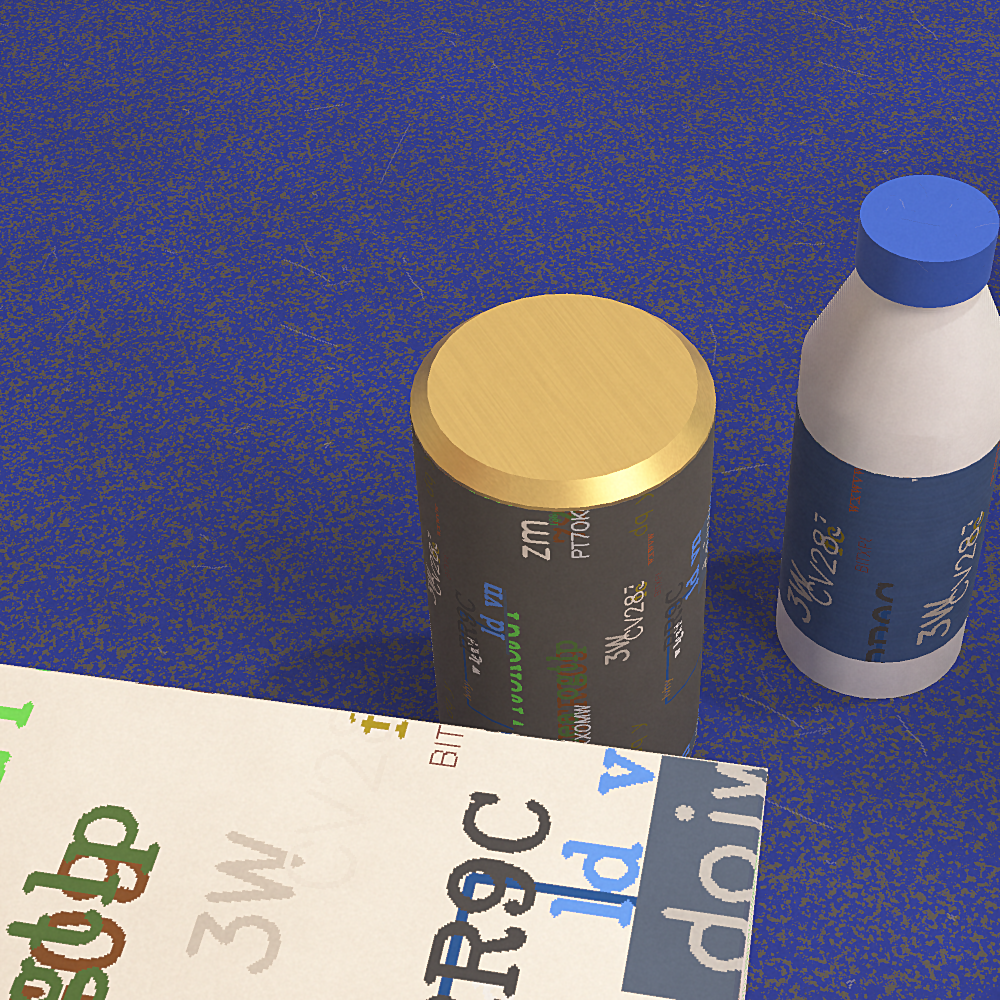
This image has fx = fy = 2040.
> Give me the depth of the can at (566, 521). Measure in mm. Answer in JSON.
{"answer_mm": 421}
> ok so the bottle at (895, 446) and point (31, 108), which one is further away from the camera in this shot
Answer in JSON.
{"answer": "point (31, 108)"}
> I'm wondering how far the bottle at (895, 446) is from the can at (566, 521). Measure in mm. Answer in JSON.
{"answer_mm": 88}
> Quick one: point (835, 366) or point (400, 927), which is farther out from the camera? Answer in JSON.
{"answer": "point (835, 366)"}
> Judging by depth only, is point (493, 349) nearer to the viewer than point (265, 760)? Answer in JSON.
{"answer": false}
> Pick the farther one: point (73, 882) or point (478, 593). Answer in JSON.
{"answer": "point (478, 593)"}
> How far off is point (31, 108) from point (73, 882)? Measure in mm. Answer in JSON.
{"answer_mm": 467}
